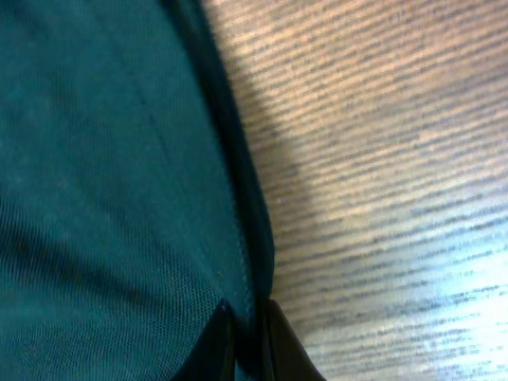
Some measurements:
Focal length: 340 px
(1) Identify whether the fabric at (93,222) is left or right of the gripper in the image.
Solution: left
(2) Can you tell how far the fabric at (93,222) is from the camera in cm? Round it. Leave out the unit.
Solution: 10
